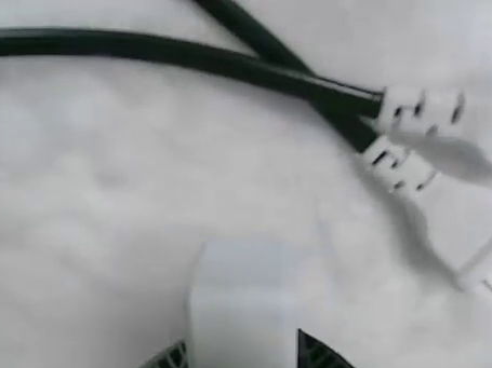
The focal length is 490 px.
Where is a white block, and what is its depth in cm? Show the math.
Location: (239, 301)
Edge pixels: (187, 360), (295, 364)
Apparent span = sqrt((295 - 187)^2 + (364 - 360)^2) = 108 px
Actual span ≈ 2.2 cm
Depth = focal length * actual span / apparent span = 490 * 2.2 / 108 = 10.0 cm
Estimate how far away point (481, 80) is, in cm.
9.6
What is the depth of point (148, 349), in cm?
12.8
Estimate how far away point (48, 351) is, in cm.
12.9
